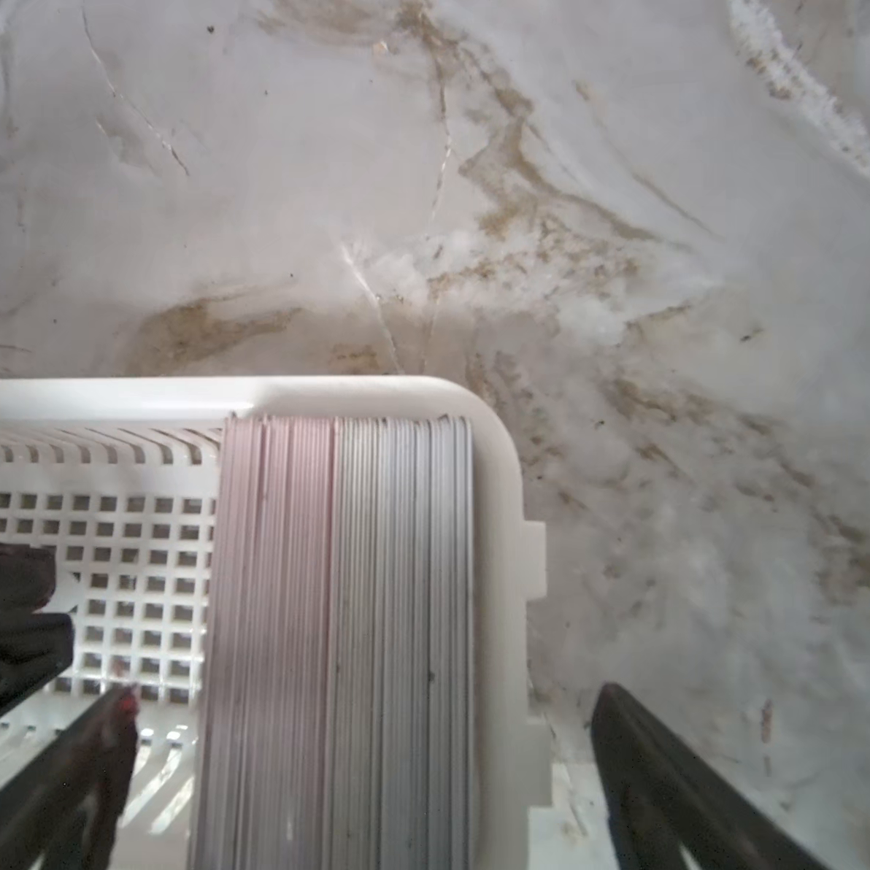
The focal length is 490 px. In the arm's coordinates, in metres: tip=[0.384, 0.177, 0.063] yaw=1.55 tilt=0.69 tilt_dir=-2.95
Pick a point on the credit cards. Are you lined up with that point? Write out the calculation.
Credit cards: pixel (333, 606)
Where the gripper would land if lowered vertically: (368, 715)
Error right in the picture: about -0.004 m
Error up in the picture: about 0.021 m
Picture right, in the arm's axes = (cos(yaw), sin(yaw)) = (cos(1.55), sin(1.55)) = (0.021, 1.000)
Picture up, in the arm's axes = (-sin(yaw), cos(yaw)) = (-1.000, 0.021)
Move = error right * picture right + error up * picture up = -0.004 * (0.021, 1.000) + 0.021 * (-1.000, 0.021) = (-0.021, -0.004) m
Goal = tip + move = (0.384, 0.177) + (-0.021, -0.004) = (0.363, 0.173) m
Distance to move = sqrt((-0.021)^2 + (-0.004)^2) = 0.021 m
Lined up (within 0.02 m)? 0.021 >= 0.02, so no
